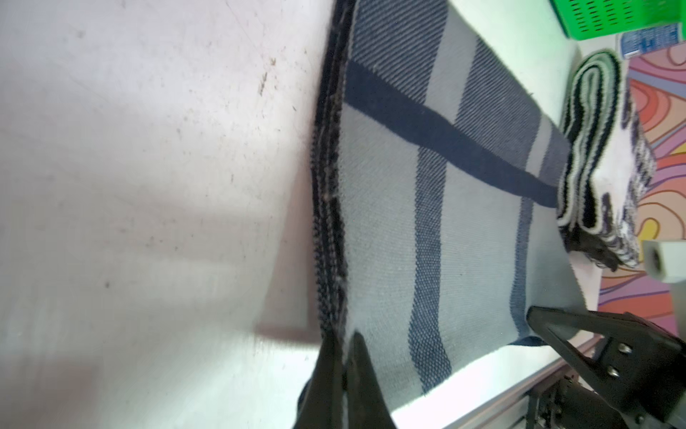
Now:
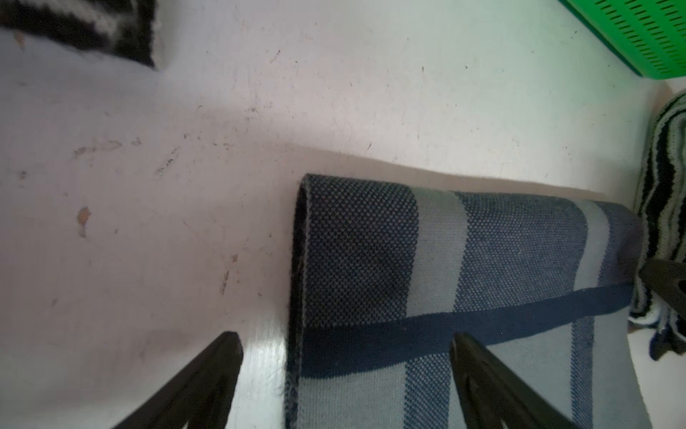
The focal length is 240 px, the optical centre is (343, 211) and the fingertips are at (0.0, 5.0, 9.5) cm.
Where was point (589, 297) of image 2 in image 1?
[533, 183]
